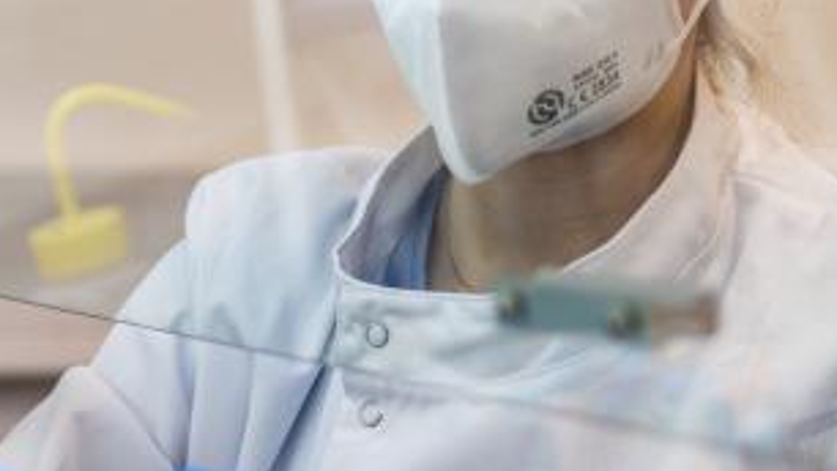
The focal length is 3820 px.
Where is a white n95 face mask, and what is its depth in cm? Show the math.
Position in the image: (526, 17)
Endpoints: (378, 17), (707, 6)
Apparent size = √((707 − 378)² + (17 − 6)²) = 329 px
Actual size ≈ 11.9 cm
Distance from the camera = focal length × actual size ÷ apparent size = 3820 × 11.9 ÷ 329 = 138.2 cm
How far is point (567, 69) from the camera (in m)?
1.390
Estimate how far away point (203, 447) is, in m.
1.784
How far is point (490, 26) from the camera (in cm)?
137.6
